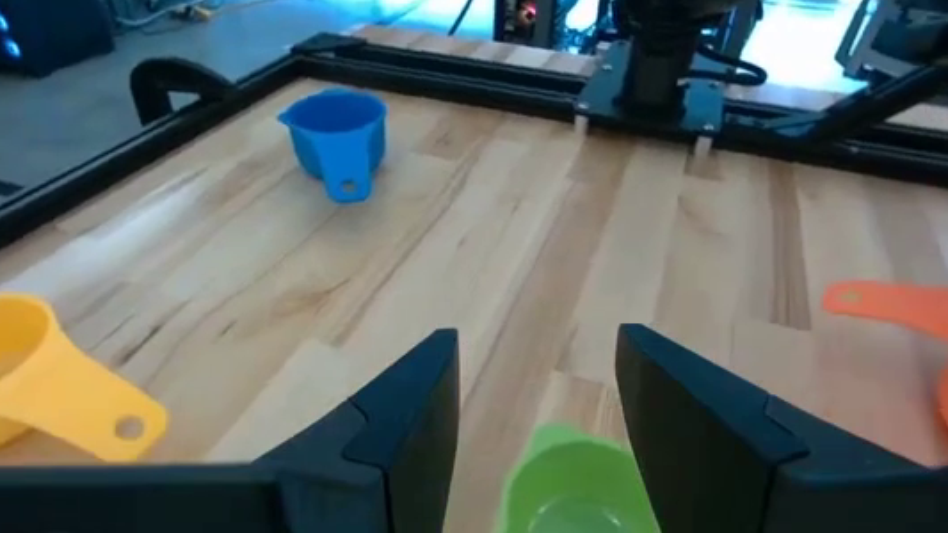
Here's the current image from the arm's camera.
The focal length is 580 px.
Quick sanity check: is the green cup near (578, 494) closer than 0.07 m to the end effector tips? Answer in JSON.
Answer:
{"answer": false}
